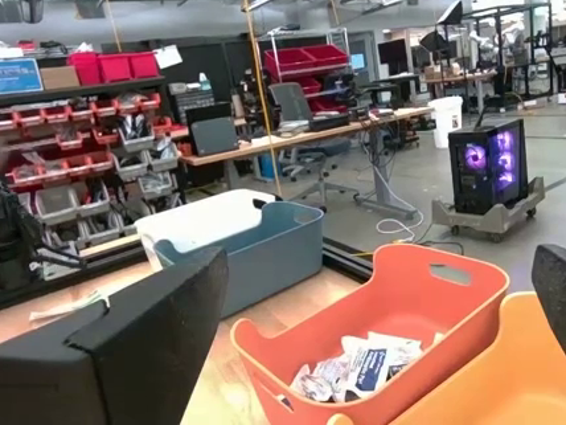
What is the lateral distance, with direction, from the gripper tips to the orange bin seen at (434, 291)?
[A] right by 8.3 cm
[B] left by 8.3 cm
[A]
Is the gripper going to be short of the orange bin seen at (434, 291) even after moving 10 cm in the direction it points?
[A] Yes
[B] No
[A]
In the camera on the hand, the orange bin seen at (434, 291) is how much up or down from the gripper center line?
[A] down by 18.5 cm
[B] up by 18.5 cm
[A]
